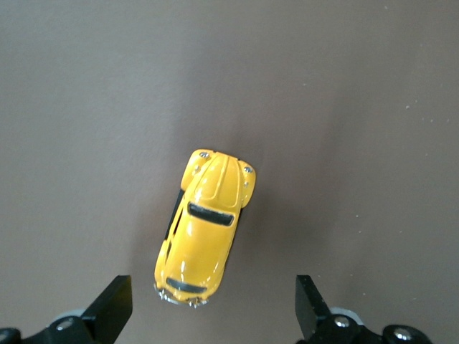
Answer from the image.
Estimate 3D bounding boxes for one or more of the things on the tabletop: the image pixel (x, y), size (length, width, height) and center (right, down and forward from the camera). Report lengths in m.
- yellow toy car: [216, 186], [0.106, 0.045, 0.035], [-0.018, 0.040, 0.186] m

